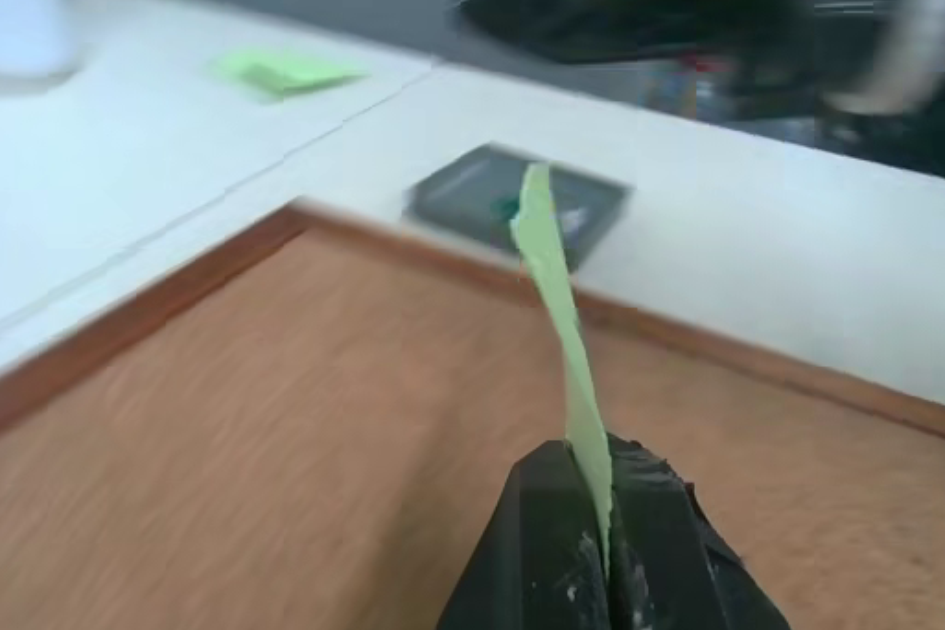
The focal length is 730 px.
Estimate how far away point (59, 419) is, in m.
0.196
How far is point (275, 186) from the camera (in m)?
0.362
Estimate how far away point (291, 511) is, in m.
0.182
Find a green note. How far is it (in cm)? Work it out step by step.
Pixel: (280, 72)
Edge pixels: (214, 69), (350, 79)
Size in the image = √((350 − 214)² + (79 − 69)²) = 136 px
Physical size ≈ 9.3 cm
Distance = focal length × physical size / size in the image = 730 × 9.3 / 136 = 49.9 cm
